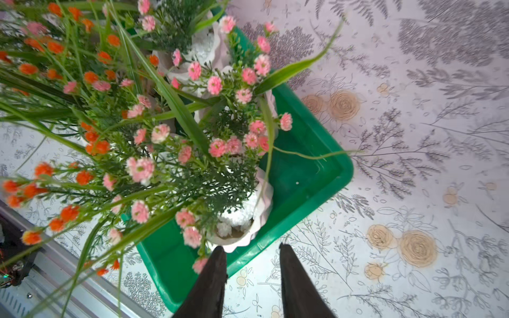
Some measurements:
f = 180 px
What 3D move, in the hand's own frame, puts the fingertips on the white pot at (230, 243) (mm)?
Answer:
left: 21mm / down: 63mm / forward: 59mm
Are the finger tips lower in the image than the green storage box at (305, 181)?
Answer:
yes
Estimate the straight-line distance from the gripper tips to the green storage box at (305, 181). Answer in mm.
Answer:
approx. 162mm
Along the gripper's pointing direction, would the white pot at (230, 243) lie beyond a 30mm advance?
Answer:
yes
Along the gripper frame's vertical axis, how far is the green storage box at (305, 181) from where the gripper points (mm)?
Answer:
down: 48mm
